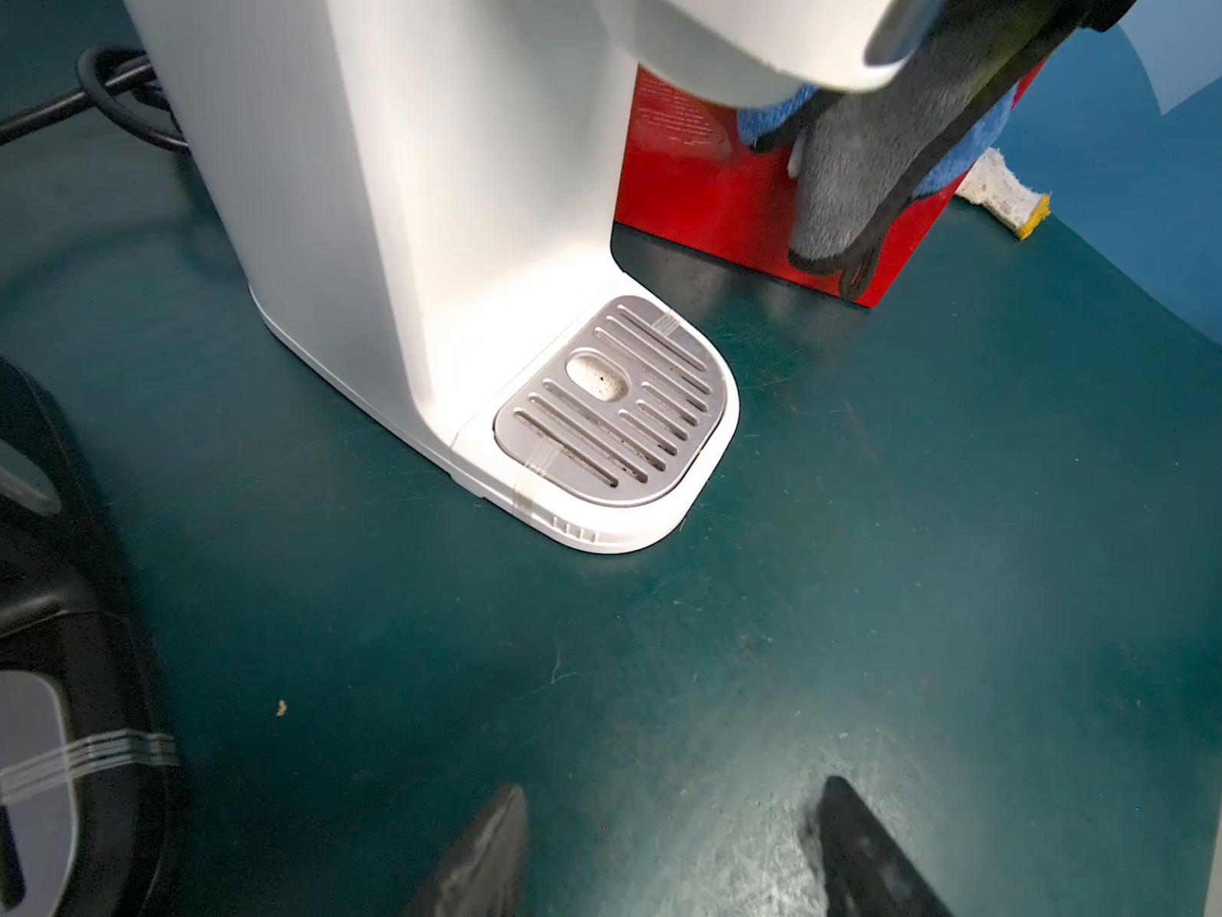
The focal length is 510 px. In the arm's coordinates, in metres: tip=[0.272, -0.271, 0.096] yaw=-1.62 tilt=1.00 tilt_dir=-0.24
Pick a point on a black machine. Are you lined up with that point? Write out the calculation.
Black machine: at (76, 644)
Where the gripper would land, going straight down: (602, 764)
Error right in the image ≈ -0.139 m
Error up in the image ≈ 0.025 m
Image right, in the arm's axes = (cos(yaw), sin(yaw)) = (cos(-1.62), sin(-1.62)) = (-0.049, -0.999)
Image up, in the arm's axes = (-sin(yaw), cos(yaw)) = (0.999, -0.049)
Move = error right × image right + error up × image up = -0.139 × (-0.049, -0.999) + 0.025 × (0.999, -0.049) = (0.032, 0.138) m
Target = tip + move = (0.272, -0.271) + (0.032, 0.138) = (0.304, -0.133) m
Distance to move = √(0.032² + 0.138²) = 0.142 m
Lined up (within 0.02 m)? 0.142 ≥ 0.02, so no
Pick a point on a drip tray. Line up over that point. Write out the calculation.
Drip tray: at (611, 422)
Where the gripper would land, going straight down: (602, 764)
Error right in the image ≈ -0.007 m
Error up in the image ≈ 0.108 m
Image right, in the arm's axes = (cos(yaw), sin(yaw)) = (cos(-1.62), sin(-1.62)) = (-0.049, -0.999)
Image up, in the arm's axes = (-sin(yaw), cos(yaw)) = (0.999, -0.049)
Move = error right × image right + error up × image up = -0.007 × (-0.049, -0.999) + 0.108 × (0.999, -0.049) = (0.108, 0.002) m
Target = tip + move = (0.272, -0.271) + (0.108, 0.002) = (0.380, -0.269) m
Distance to move = √(0.108² + 0.002²) = 0.108 m
Lined up to begin with (within 0.02 m)? 0.108 ≥ 0.02, so no
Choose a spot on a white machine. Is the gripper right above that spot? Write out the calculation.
White machine: at (407, 135)
Where the gripper would land, going straight down: (602, 764)
Error right in the image ≈ -0.067 m
Error up in the image ≈ 0.112 m
Image right, in the arm's axes = (cos(yaw), sin(yaw)) = (cos(-1.62), sin(-1.62)) = (-0.049, -0.999)
Image up, in the arm's axes = (-sin(yaw), cos(yaw)) = (0.999, -0.049)
Move = error right × image right + error up × image up = -0.067 × (-0.049, -0.999) + 0.112 × (0.999, -0.049) = (0.115, 0.061) m
Target = tip + move = (0.272, -0.271) + (0.115, 0.061) = (0.387, -0.210) m
Distance to move = √(0.115² + 0.061²) = 0.130 m
Lined up (within 0.02 m)? 0.130 ≥ 0.02, so no
